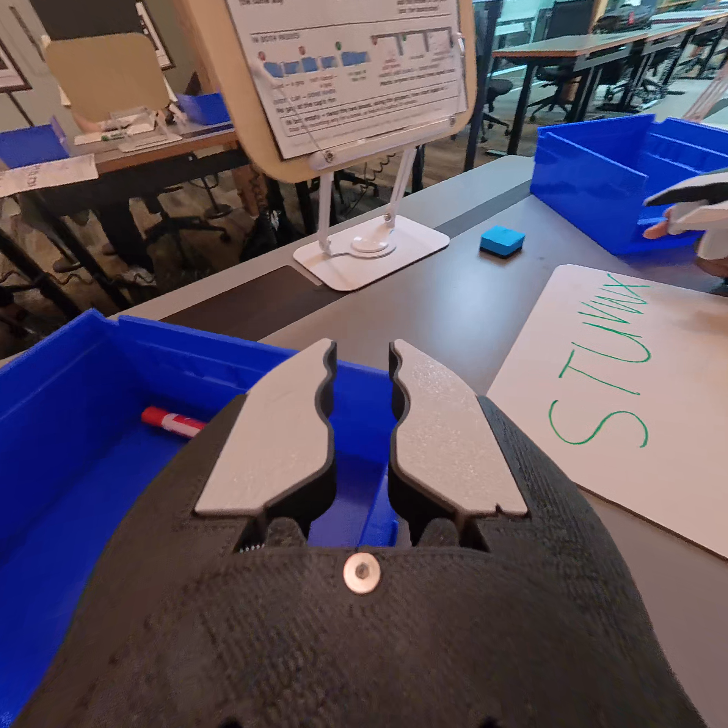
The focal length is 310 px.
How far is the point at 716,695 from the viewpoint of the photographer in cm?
15.9

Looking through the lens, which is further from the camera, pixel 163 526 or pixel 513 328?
pixel 513 328

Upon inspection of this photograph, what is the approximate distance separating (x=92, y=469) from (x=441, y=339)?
1.194 ft

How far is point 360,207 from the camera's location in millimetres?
2511

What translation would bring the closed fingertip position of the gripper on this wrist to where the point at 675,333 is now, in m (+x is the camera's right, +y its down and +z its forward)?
(0.334, -0.024, 0.182)

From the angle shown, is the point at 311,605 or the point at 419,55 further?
the point at 419,55

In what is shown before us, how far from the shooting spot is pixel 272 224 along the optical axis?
5.999 feet

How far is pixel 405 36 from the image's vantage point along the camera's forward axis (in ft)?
1.126

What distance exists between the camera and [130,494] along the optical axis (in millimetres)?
256

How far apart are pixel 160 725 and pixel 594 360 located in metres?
0.383

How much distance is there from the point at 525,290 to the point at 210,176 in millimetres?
4030

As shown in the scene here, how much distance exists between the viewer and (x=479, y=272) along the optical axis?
1.434 feet

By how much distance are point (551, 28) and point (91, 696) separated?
18.820ft

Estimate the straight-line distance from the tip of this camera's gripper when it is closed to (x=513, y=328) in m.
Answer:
0.273

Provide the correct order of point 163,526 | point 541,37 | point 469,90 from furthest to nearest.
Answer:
point 541,37
point 469,90
point 163,526

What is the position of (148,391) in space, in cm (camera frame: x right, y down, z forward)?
(-22.7, 2.9, 32.1)

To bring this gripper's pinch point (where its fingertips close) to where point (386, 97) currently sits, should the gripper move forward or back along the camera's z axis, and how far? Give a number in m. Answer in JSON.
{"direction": "forward", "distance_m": 0.207}

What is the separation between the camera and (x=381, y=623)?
1.75 inches

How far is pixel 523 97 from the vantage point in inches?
105.73

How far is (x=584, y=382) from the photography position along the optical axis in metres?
0.295

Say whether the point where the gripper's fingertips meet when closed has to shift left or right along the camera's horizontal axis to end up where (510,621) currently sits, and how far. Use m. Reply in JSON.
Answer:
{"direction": "right", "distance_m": 0.022}

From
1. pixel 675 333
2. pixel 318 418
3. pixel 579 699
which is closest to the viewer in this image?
pixel 579 699

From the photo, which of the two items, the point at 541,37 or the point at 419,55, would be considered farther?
the point at 541,37

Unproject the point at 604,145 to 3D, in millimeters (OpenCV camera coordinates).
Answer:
(451, -410, 574)

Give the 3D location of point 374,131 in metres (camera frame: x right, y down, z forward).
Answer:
(0.013, -0.271, 0.355)

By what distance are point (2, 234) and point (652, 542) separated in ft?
6.993
